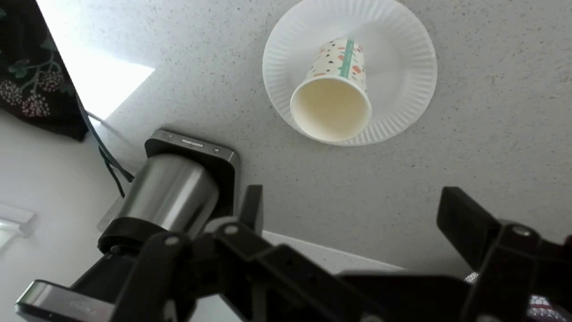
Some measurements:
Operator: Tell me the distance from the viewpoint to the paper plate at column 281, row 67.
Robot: 17.0 inches
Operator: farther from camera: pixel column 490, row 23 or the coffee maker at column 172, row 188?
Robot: the coffee maker at column 172, row 188
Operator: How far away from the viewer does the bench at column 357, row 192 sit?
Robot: 22.8 inches
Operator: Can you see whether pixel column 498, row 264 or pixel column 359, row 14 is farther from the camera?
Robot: pixel column 359, row 14
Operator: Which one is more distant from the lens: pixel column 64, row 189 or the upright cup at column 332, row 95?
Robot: pixel column 64, row 189
